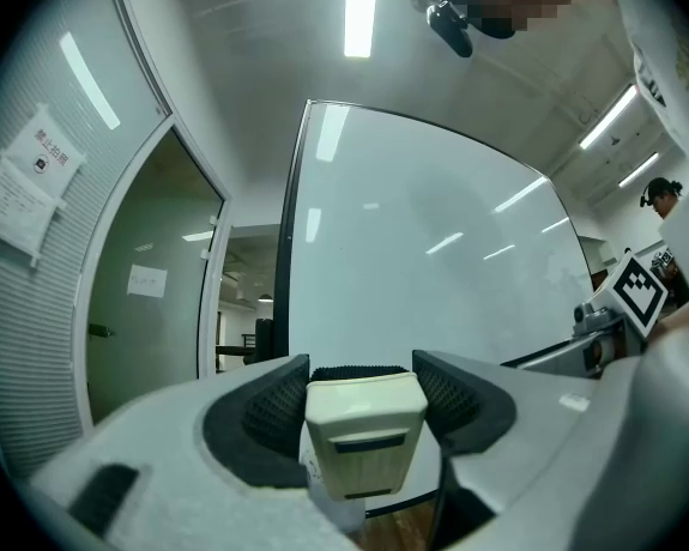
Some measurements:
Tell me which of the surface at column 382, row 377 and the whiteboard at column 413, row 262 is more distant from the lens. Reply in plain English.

Comparing how far the surface at column 382, row 377 and the whiteboard at column 413, row 262 are from the camera, the farther is the whiteboard at column 413, row 262.

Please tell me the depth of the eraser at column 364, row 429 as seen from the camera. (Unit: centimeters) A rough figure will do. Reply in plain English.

The eraser at column 364, row 429 lies at roughly 6 cm from the camera.

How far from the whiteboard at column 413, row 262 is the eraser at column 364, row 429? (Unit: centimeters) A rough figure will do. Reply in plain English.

The estimated distance from the whiteboard at column 413, row 262 to the eraser at column 364, row 429 is 25 cm.

